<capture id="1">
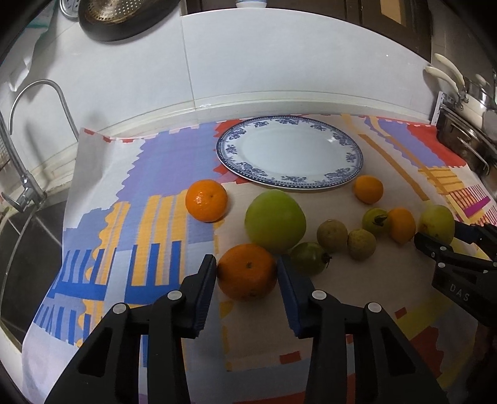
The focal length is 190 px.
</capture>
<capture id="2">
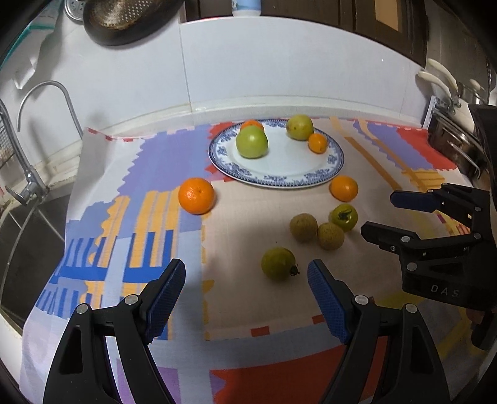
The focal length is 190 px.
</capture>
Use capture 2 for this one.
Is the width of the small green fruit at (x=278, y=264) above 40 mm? no
